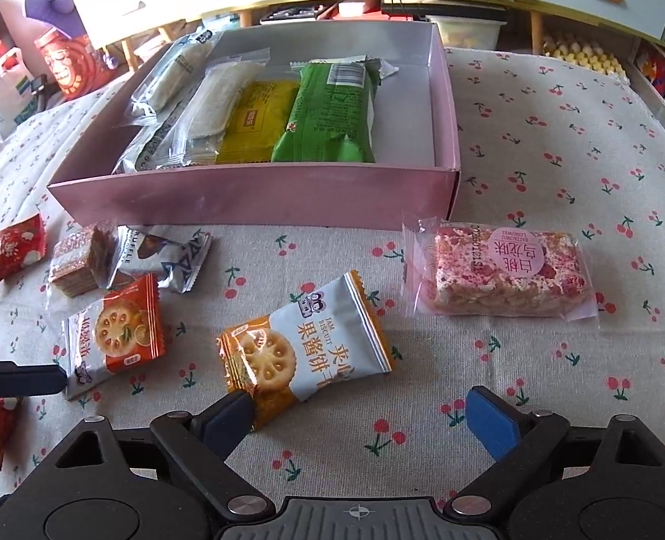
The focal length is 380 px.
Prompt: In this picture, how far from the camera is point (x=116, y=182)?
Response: Close to 18.4 centimeters.

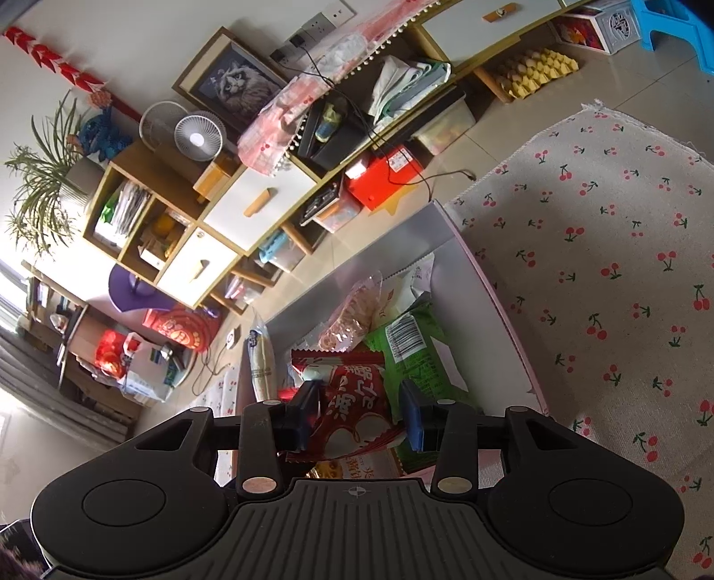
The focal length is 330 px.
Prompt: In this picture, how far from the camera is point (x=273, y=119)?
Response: Close to 81.4 centimeters.

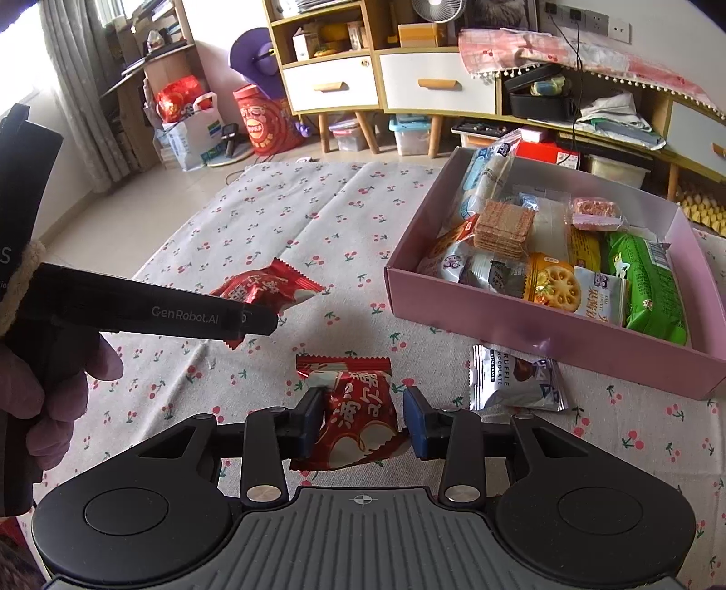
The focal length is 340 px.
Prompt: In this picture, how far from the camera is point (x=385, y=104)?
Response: Close to 94.9 centimeters.

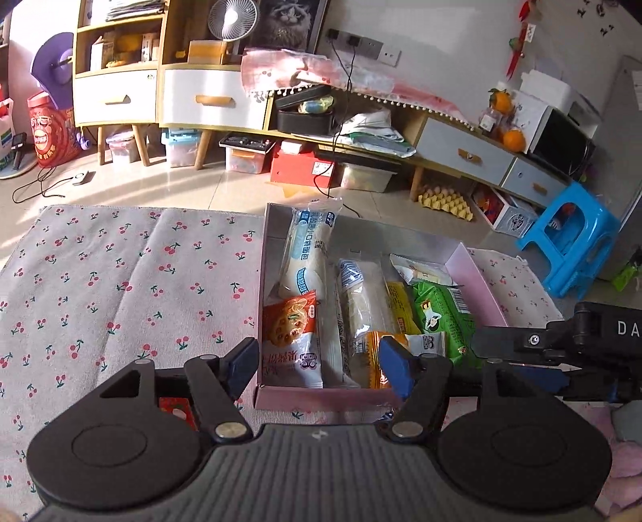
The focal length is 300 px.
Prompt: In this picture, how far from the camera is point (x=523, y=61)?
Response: Close to 85.4 centimeters.

